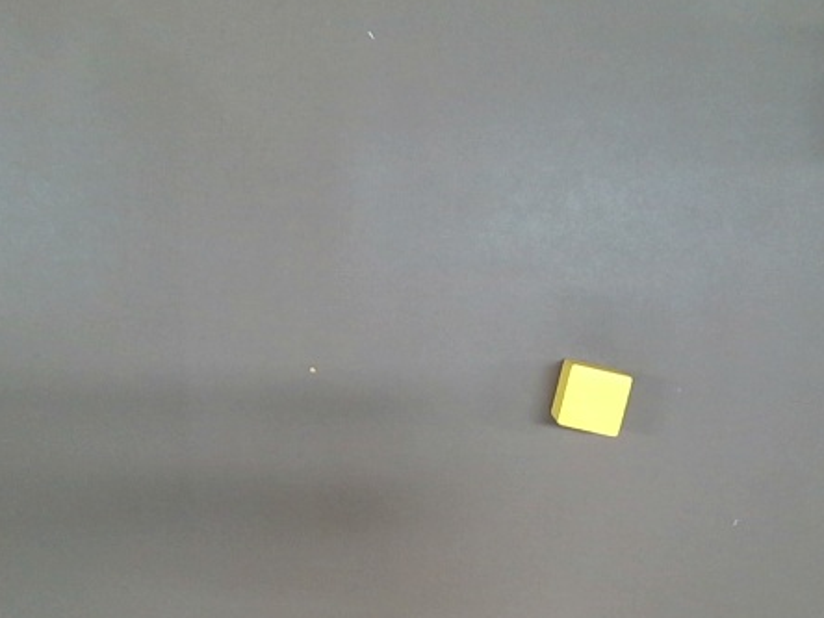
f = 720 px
The true width of the yellow block is 5.3 centimeters.
